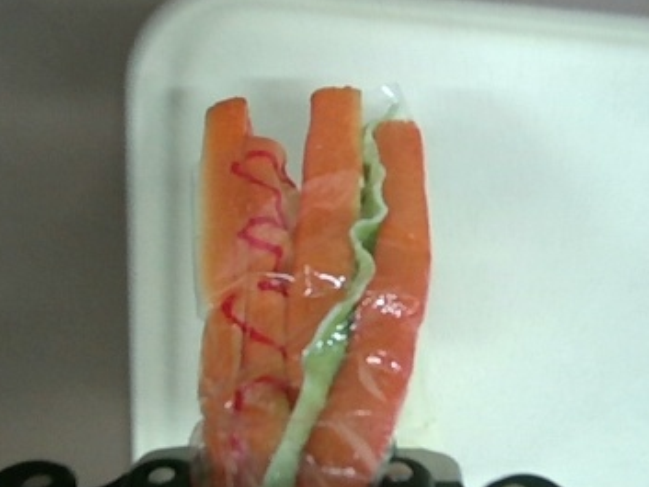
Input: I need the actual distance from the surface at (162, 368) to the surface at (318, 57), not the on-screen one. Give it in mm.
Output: I'd say 121 mm.
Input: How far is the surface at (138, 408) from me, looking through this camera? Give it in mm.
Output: It's about 263 mm away.
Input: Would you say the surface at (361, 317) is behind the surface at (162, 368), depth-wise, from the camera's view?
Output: No.
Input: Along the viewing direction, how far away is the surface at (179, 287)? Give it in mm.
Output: It's about 247 mm away.
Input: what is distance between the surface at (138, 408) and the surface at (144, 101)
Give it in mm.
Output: 110 mm
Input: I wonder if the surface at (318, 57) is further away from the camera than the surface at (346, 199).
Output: Yes.
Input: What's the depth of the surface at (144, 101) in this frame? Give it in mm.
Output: 224 mm from the camera.
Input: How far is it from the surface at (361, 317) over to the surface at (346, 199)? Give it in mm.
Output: Somewhere around 28 mm.
